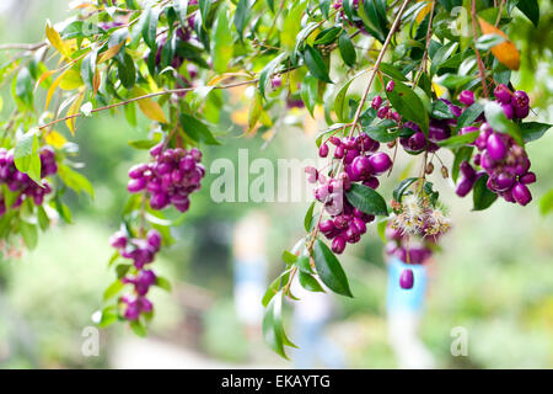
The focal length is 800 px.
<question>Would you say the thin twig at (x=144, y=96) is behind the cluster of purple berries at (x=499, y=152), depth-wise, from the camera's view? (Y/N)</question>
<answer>Y</answer>
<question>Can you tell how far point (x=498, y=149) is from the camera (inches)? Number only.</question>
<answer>21.7</answer>
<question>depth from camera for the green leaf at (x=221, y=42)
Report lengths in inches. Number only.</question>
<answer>23.7</answer>
